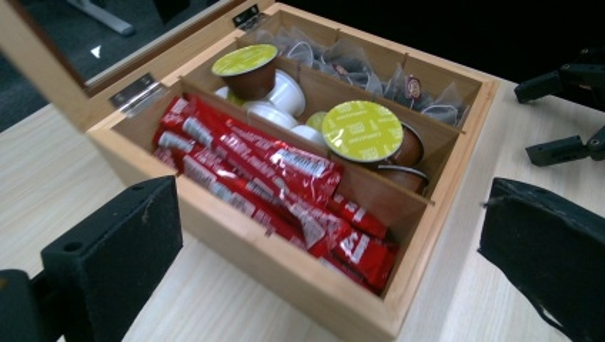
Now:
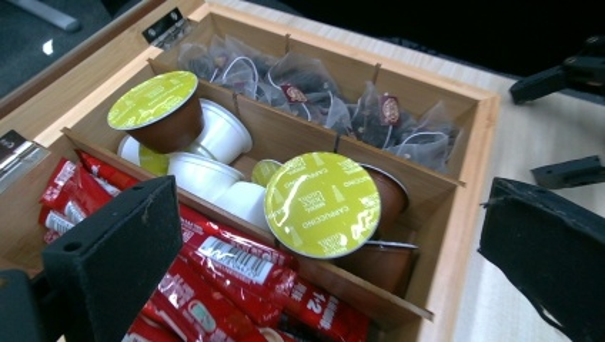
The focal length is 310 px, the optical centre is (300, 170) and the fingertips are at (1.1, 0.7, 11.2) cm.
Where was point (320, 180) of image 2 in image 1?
[362, 116]
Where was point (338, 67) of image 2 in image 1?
[375, 55]
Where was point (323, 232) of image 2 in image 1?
[362, 146]
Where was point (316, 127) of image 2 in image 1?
[357, 89]
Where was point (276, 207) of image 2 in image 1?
[330, 130]
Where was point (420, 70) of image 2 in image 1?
[438, 59]
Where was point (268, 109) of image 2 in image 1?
[324, 75]
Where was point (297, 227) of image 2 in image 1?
[345, 142]
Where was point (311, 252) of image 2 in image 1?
[354, 157]
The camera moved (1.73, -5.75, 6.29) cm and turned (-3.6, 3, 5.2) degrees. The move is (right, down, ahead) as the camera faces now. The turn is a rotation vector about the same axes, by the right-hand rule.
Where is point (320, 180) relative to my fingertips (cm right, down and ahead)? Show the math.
Same point in image 1: (362, 116)
Lens distortion: small
Corrected for the turn = (362, 116) rotated by (3.6, -3, -5.2) degrees = (340, 92)
Shift in y = 92 - 180 = -88 px
Pixels from centre = 92 - 170 = -78 px
Depth = (focal length × move down - pixels from centre × move ahead) / shift = (310 × (-5.75) - (-78) × 6.29) / (-88) = (-1782.5 - (-490.62)) / (-88) = -1291.88 / (-88) = 14.7 cm
Right of the camera = (x - centre x) × depth / focal length = (320 - 300) × 14.7 / 310 = 0.9 cm
Down from the camera = (y - centre y) × depth / focal length = (180 - 170) × 14.7 / 310 = 0.5 cm
Offset = (right, down, depth) - fingertips = (0.9, 0.5, 14.7) - (1.1, 0.7, 11.2) = (-0.2, -0.2, 3.5) cm
If I closed now, would that point be between the fingertips? no
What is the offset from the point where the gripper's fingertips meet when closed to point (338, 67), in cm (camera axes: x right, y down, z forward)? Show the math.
Same point in image 1: (375, 55)
Lens distortion: small
Corrected for the turn = (375, 55) rotated by (3.6, -3, -5.2) degrees = (348, 28)
Shift in y = 28 - 67 = -39 px
Pixels from centre = 28 - 170 = -142 px
Depth = (focal length × move down - pixels from centre × move ahead) / shift = (310 × (-5.75) - (-142) × 6.29) / (-39) = (-1782.5 - (-893.18)) / (-39) = -889.32 / (-39) = 22.8 cm
Right of the camera = (x - centre x) × depth / focal length = (338 - 300) × 22.8 / 310 = 2.8 cm
Down from the camera = (y - centre y) × depth / focal length = (67 - 170) × 22.8 / 310 = -7.6 cm
Offset = (right, down, depth) - fingertips = (2.8, -7.6, 22.8) - (1.1, 0.7, 11.2) = (1.7, -8.3, 11.6) cm
If I closed now, would that point be between the fingertips? no
